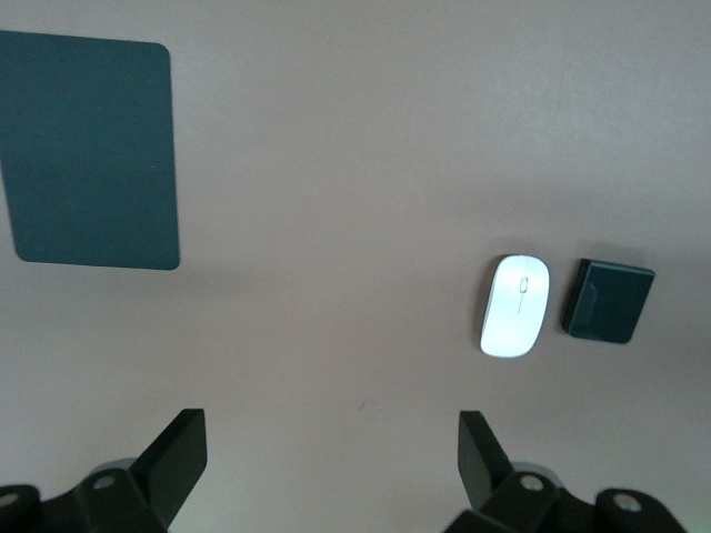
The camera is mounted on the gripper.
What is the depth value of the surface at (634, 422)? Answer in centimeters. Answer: 50.3 centimeters
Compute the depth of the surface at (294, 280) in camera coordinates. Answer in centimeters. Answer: 44.3 centimeters
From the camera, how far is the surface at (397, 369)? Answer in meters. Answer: 0.476 meters
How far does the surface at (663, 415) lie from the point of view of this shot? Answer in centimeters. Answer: 50.1 centimeters
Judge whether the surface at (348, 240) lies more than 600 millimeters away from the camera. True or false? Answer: false
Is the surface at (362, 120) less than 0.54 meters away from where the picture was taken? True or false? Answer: true
